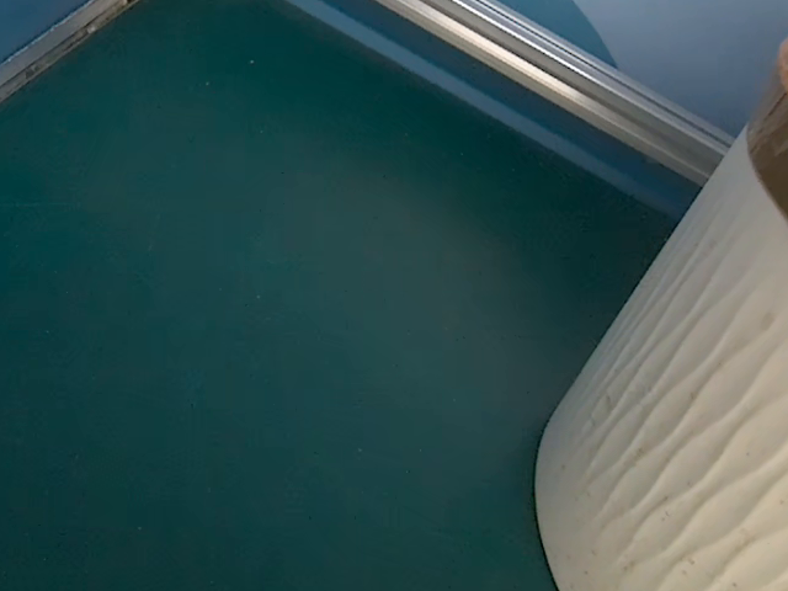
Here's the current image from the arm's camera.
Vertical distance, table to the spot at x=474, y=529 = 0.00 m.
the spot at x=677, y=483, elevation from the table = 0.11 m.
